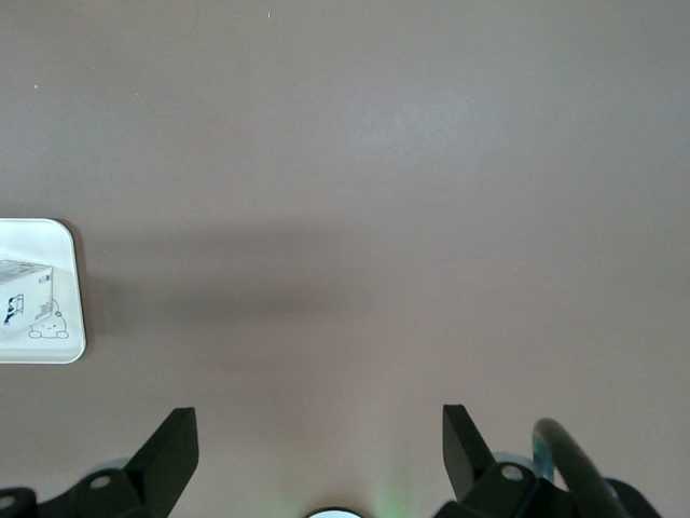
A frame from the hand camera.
Operator: From this vantage point, how far off is the surface at (99, 312)?
A) 956mm
B) 620mm
C) 1474mm
D) 402mm
Robot: B
Operator: Estimate the distance from the camera to the surface at (634, 105).
A) 554mm
B) 937mm
C) 1585mm
D) 328mm
Robot: A
Operator: What distance separates the surface at (86, 337) from the camera?
A) 130mm
B) 285mm
C) 627mm
D) 1377mm
Robot: C
Operator: Estimate the distance from the camera to the surface at (99, 490).
A) 99mm
B) 53mm
C) 186mm
Robot: A
Operator: Calculate the distance from the surface at (142, 141) to the surface at (99, 312).
A) 509mm
B) 262mm
Robot: B
Operator: Now find how far the surface at (16, 271) is from the surface at (99, 490).
A) 611mm
B) 1107mm
Robot: A
Operator: Work out how far the surface at (396, 386) is from the camera's viewpoint.
A) 1237mm
B) 643mm
Robot: B
Operator: Roughly how far is the surface at (634, 105) from the surface at (396, 386) in the actual scene?
A) 516mm
B) 334mm
Robot: A
